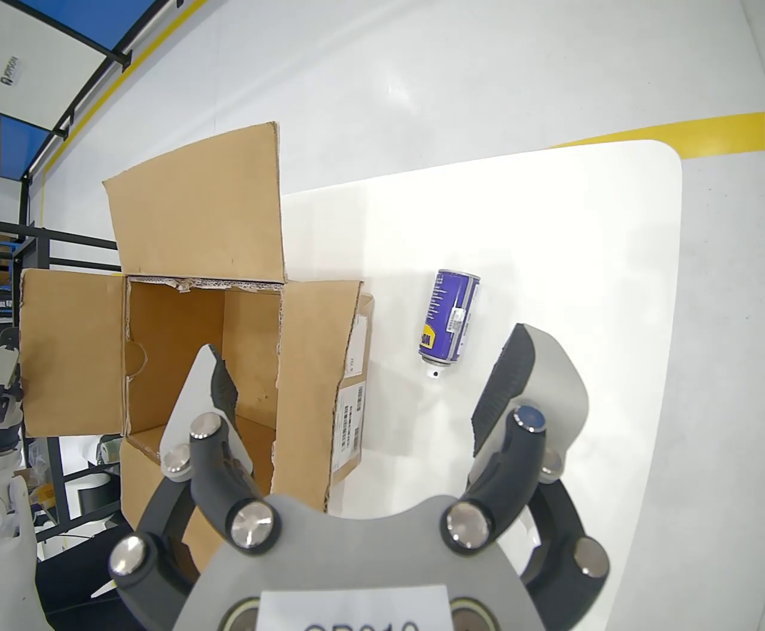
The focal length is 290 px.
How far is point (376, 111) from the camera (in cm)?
107.3
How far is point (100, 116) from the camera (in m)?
2.138
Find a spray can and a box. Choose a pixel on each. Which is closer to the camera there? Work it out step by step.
Spray can: pixel (447, 318), depth: about 29.1 cm
Box: pixel (110, 349), depth: about 38.3 cm
Comparison: 29.1 < 38.3
Closer to the camera: spray can
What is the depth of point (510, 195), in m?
0.304
